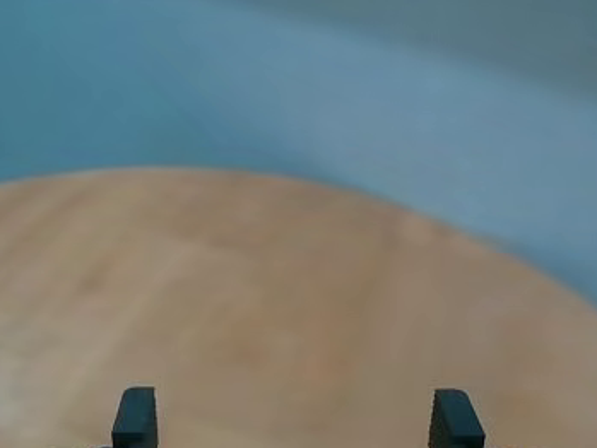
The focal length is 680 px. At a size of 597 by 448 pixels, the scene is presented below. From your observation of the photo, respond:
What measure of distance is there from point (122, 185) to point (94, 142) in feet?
0.664

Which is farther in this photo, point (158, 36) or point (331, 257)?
point (158, 36)

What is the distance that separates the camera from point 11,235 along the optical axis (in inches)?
17.59

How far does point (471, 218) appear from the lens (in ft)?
1.617

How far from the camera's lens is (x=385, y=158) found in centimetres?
51.0

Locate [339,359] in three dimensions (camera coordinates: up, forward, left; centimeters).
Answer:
(-7.6, 37.8, -2.2)

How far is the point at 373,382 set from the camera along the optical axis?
366mm

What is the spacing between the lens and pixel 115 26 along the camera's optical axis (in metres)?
0.601

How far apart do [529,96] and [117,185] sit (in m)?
0.298

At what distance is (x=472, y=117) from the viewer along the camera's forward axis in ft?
1.502

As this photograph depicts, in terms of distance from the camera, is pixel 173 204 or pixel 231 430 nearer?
pixel 231 430

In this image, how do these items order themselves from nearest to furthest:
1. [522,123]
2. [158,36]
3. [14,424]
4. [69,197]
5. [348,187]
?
[14,424] → [522,123] → [69,197] → [348,187] → [158,36]

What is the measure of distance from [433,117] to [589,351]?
0.592ft

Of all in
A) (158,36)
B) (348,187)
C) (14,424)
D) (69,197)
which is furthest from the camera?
(158,36)

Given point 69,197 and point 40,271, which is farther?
point 69,197

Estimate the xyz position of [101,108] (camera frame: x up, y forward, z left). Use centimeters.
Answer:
(11.5, 66.1, 19.6)

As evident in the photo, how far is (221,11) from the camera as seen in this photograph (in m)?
0.531

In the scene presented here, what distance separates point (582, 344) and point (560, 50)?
0.174m

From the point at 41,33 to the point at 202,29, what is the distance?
213mm

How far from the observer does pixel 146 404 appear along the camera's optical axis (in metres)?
0.154

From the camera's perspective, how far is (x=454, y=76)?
0.452 metres

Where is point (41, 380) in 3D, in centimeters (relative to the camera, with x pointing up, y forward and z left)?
(-8.2, 34.5, 13.5)
